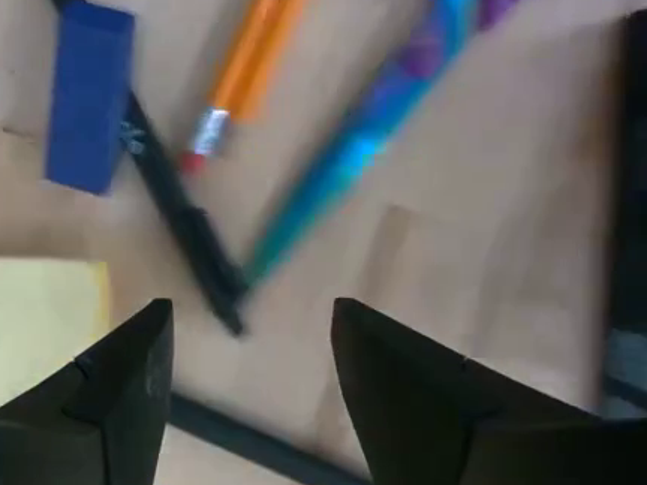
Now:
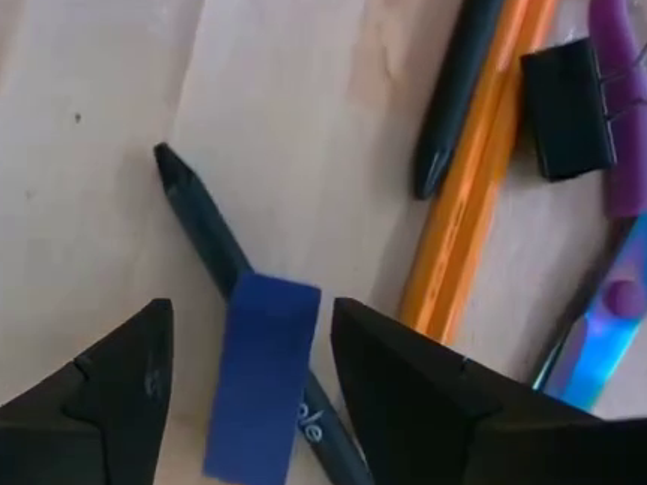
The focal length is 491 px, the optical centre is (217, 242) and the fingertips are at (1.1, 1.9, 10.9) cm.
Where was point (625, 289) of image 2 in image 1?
[424, 54]
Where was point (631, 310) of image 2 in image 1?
[425, 72]
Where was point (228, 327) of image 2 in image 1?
[61, 40]
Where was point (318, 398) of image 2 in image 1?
[136, 117]
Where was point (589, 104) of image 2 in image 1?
out of view
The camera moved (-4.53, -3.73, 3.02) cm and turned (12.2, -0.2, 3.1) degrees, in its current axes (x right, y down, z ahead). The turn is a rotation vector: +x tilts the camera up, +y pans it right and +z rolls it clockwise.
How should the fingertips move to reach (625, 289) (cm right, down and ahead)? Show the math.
Same point in image 1: (424, 54)
Lens distortion: small
With the camera's turn undone = (424, 54) rotated by (-12.2, 0.2, -3.1) degrees = (407, 156)
Shift in x = 407 - 625 = -218 px
Pixels from centre = 407 - 217 = 190 px
Depth = (focal length × move right - pixels from centre × move ahead) / shift = (491 × (-4.53) - 190 × 3.02) / (-218) = (-2224.23 - 573.8) / (-218) = -2798.03 / (-218) = 12.8 cm
Right of the camera ≈ 10.8 cm
Down from the camera ≈ 1.2 cm
Offset = (right, down, depth) - fingertips = (10.8, 1.2, 12.8) - (1.1, 1.9, 10.9) = (9.7, -0.7, 1.9) cm
Is that point where the fingertips would close? no
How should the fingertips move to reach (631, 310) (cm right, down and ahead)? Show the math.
Same point in image 1: (425, 72)
Lens distortion: small
With the camera's turn undone = (425, 72) rotated by (-12.2, 0.2, -3.1) degrees = (410, 172)
Shift in x = 410 - 631 = -221 px
Pixels from centre = 410 - 217 = 193 px
Depth = (focal length × move right - pixels from centre × move ahead) / shift = (491 × (-4.53) - 193 × 3.02) / (-221) = (-2224.23 - 582.86) / (-221) = -2807.09 / (-221) = 12.7 cm
Right of the camera ≈ 10.9 cm
Down from the camera ≈ 1.8 cm
Offset = (right, down, depth) - fingertips = (10.9, 1.8, 12.7) - (1.1, 1.9, 10.9) = (9.8, -0.1, 1.8) cm
Is that point where the fingertips would close? no
